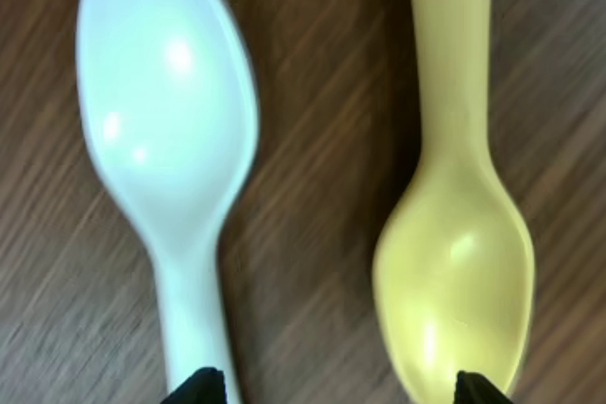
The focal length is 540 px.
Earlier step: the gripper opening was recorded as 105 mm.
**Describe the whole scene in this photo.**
Two spoons, one pale white and one yellow, lie on a brown surface with a wood-grain look. They point in opposite directions, with the white one's bowl at the top and the yellow one's bowl at the bottom. Two dark gripper tips show at the bottom edge.

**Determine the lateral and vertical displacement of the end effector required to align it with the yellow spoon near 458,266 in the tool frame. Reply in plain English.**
The end effector points straight at the yellow spoon near 458,266 after shifting 2.4 centimetres right and 1.4 centimetres up.

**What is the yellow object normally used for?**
Scooping and eating food.

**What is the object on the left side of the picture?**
It is a pale white spoon.

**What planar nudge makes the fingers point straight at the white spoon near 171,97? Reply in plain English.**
The gripper is lined up with the white spoon near 171,97 once it moves 3.0 centimetres left and 4.7 centimetres up.

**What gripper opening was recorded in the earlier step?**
The recorded gripper opening was 105 mm.

